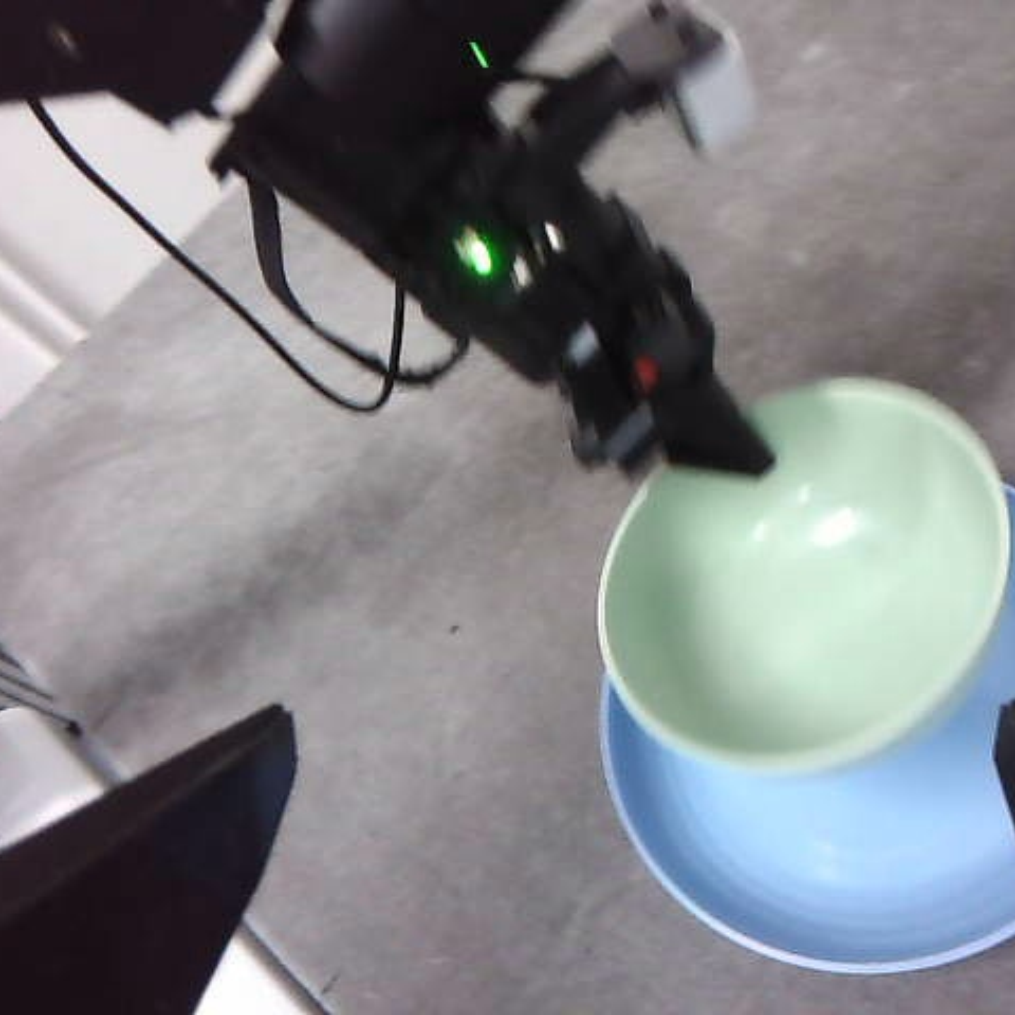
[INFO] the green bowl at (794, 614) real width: 139 millimetres
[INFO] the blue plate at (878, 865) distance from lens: 338 millimetres
